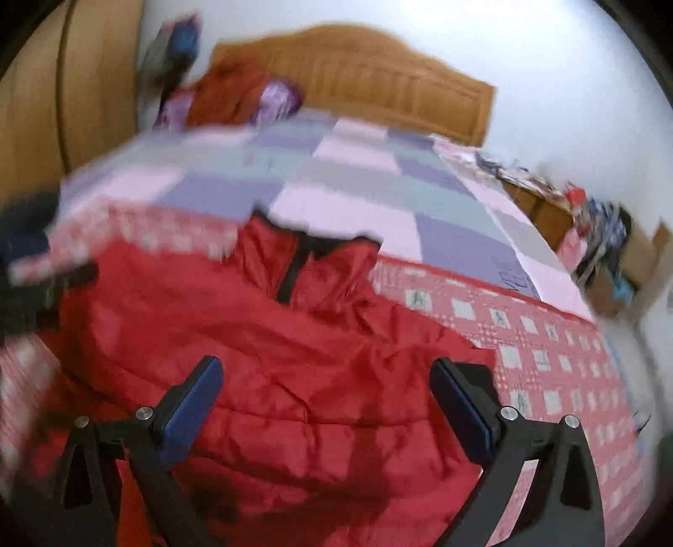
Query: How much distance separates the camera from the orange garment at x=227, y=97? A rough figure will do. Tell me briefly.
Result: 932 mm.
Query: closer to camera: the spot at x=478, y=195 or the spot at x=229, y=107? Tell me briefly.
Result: Going with the spot at x=478, y=195.
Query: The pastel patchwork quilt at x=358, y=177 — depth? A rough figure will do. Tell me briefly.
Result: About 666 mm from the camera.
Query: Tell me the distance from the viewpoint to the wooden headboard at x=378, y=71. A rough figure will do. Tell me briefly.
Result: Depth: 1174 mm.
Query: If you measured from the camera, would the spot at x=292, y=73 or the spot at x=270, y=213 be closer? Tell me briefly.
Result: It looks like the spot at x=270, y=213 is nearer.
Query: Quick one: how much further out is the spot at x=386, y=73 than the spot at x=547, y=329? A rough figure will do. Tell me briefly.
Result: 831 mm behind.
